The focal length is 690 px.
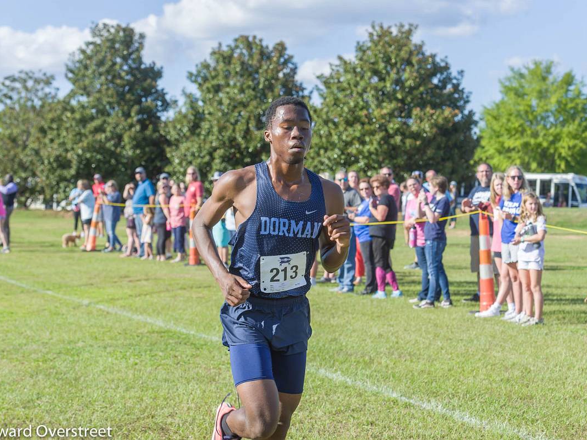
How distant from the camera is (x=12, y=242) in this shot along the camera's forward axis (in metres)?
22.9

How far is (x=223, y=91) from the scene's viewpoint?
43941 mm

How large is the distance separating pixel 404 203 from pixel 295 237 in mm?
15479

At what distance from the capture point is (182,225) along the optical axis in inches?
680

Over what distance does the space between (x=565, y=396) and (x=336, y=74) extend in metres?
35.7

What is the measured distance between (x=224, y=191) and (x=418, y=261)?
7.70 m

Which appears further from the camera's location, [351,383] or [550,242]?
[550,242]

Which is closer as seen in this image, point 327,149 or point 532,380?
point 532,380

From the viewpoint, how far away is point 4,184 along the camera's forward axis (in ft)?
69.7

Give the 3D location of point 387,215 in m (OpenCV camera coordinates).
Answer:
(1.55, -0.07, 11.41)

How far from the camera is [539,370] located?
6.72m

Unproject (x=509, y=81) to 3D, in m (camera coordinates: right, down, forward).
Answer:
(18.23, -11.71, 58.58)

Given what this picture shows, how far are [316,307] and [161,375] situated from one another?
4.28 meters

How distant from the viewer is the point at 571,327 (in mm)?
8872

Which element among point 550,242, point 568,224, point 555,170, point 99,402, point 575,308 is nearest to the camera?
point 99,402

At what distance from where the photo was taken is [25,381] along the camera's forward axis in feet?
20.4

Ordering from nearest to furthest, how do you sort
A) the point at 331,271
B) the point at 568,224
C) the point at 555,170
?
the point at 331,271 < the point at 568,224 < the point at 555,170

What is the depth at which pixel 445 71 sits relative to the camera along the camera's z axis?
127 ft

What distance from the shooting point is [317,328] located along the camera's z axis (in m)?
8.73

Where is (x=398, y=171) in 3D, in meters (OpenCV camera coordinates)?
(5.77, -2.66, 38.31)

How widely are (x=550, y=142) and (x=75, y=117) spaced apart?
120ft

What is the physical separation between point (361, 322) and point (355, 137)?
28.9 m
